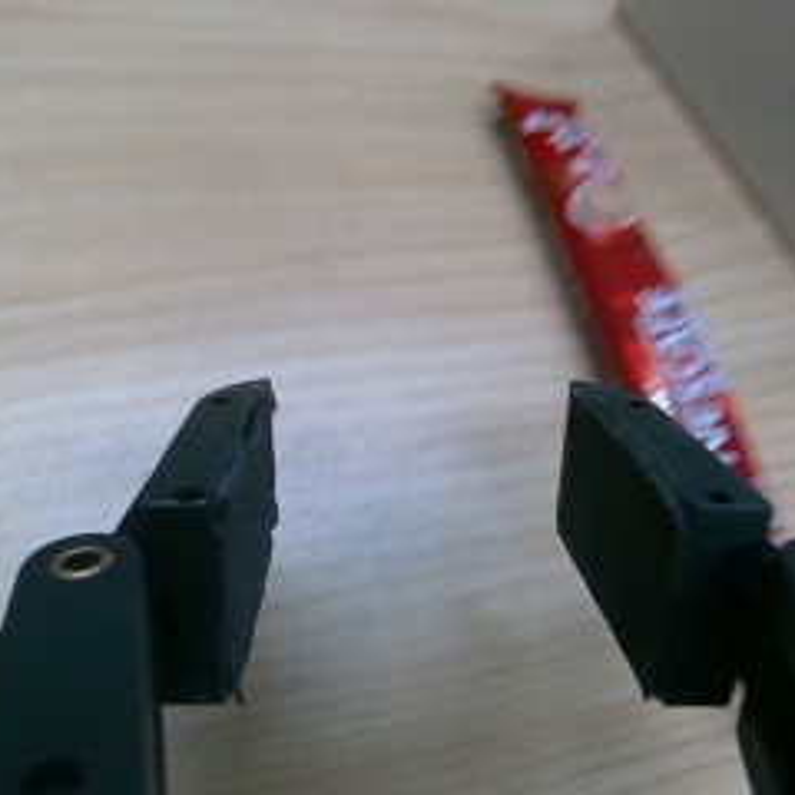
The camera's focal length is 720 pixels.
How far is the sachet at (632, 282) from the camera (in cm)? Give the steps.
Physical size ~ 1.9 cm
Edge pixels: (584, 304), (668, 266)
Size in pixels = sqrt((668 - 584)**2 + (304 - 266)**2) = 92 px
Depth = focal length * physical size / size in pixels = 720 * 1.9 / 92 = 14.9 cm
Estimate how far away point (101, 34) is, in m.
0.192
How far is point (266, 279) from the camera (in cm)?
15.5
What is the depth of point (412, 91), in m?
0.195
